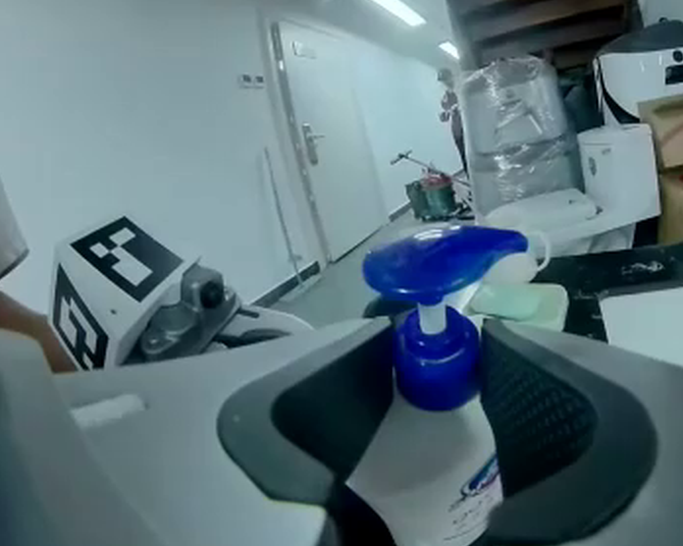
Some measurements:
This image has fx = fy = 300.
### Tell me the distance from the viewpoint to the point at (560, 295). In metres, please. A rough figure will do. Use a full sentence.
From where the picture was taken, the point at (560, 295) is about 0.30 m away.

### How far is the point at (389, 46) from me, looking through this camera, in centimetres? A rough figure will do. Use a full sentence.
The point at (389, 46) sits 294 cm from the camera.

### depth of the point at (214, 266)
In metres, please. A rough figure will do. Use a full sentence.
Seen from the camera, the point at (214, 266) lies at a depth of 1.84 m.

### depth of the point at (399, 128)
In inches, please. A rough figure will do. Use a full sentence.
In this image, the depth of the point at (399, 128) is roughly 125 in.

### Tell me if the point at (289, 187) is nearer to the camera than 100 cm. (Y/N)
N

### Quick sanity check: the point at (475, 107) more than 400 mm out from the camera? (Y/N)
Y

